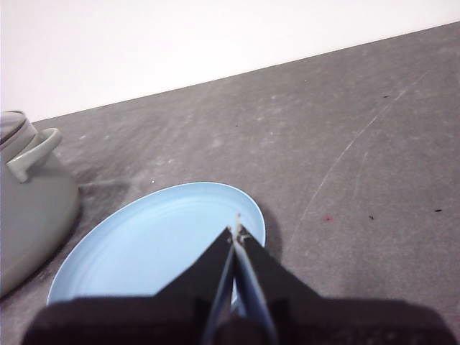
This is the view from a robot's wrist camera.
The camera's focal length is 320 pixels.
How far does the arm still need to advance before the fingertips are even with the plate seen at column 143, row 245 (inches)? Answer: 6.7
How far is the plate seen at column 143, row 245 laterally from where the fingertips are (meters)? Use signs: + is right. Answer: -0.095
